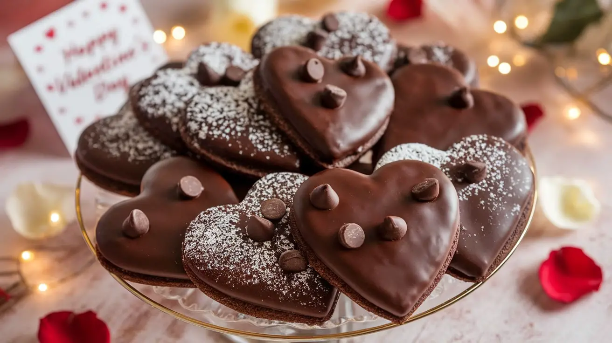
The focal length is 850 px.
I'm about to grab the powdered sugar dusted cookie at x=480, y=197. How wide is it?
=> 7.2 cm
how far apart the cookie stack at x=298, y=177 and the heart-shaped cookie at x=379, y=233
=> 5.9 cm
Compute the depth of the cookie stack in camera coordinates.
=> 40.2 cm
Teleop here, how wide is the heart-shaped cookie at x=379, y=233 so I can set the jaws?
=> 7.1 cm
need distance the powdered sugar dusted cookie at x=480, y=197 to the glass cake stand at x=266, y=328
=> 11.7 cm
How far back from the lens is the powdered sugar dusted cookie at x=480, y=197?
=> 38.9 cm
